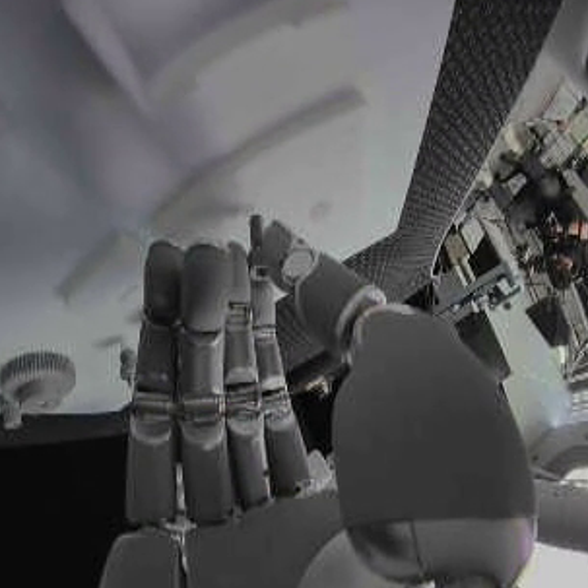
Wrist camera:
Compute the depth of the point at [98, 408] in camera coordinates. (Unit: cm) The distance from the camera to the point at [98, 408] is 24.3 cm.
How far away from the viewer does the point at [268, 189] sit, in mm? Measured from the camera, the point at [268, 189] is 134 mm away.
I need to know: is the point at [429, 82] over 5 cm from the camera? yes
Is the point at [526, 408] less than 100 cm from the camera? no
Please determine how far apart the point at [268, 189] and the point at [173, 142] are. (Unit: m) The actual distance between the point at [268, 189] and the point at [173, 142] is close to 0.053 m.
